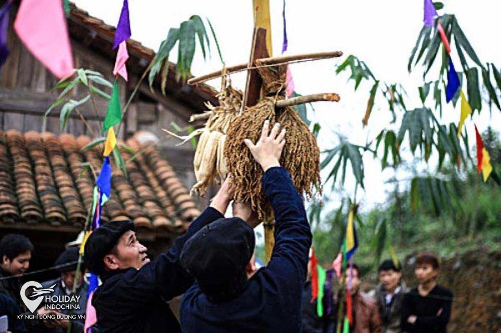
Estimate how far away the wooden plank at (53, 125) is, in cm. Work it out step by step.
Opposite edges: (54, 116), (54, 133)
Real size ≈ 17.8 cm
Size in the image = 133 - 116 = 17 px
Focal length ≈ 780 px
Depth = focal length × real size / size in the image = 780 × 17.8 / 17 = 816.7 cm
